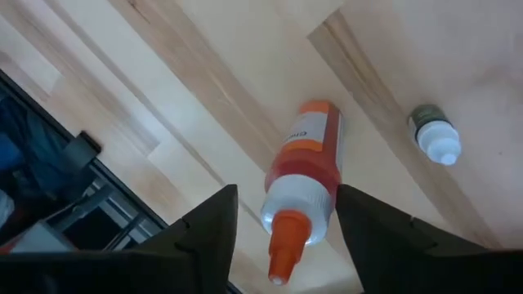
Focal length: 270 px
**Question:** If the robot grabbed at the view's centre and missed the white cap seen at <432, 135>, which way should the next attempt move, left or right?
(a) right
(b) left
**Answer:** a

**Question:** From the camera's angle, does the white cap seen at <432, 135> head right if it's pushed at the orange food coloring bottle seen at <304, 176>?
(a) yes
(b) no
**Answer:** b

